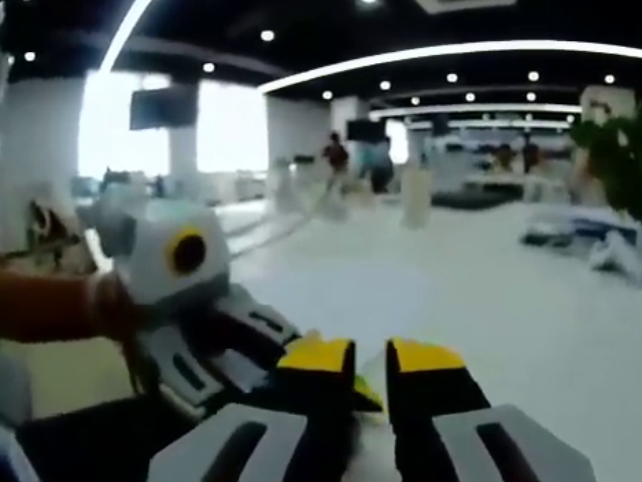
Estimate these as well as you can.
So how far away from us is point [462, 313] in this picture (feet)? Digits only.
0.9
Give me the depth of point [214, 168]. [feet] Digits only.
15.4
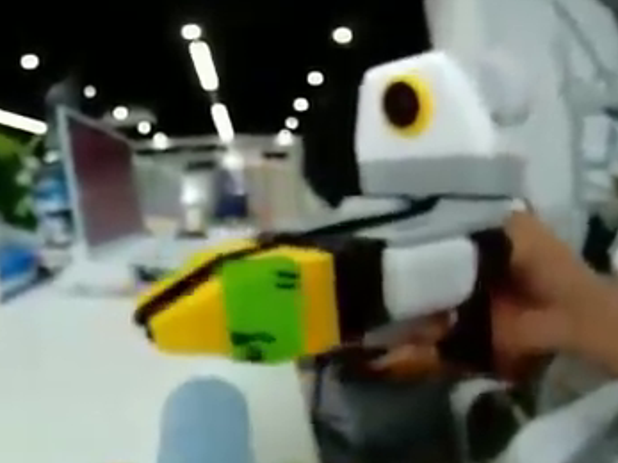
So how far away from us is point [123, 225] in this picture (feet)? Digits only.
2.2
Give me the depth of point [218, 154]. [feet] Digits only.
17.9
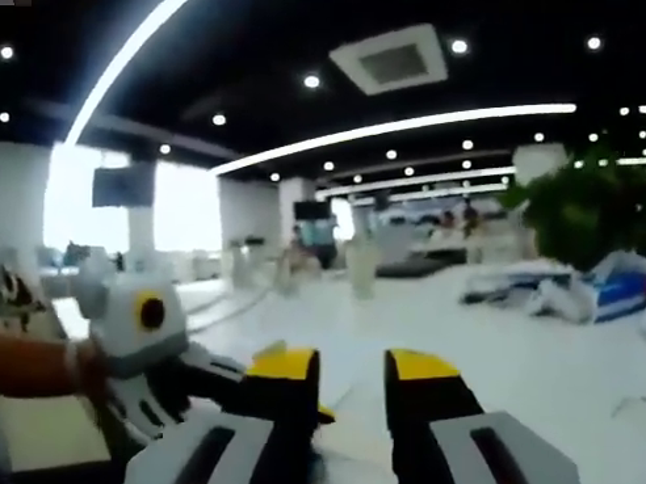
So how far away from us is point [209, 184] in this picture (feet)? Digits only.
17.5
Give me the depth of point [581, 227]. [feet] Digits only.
0.9
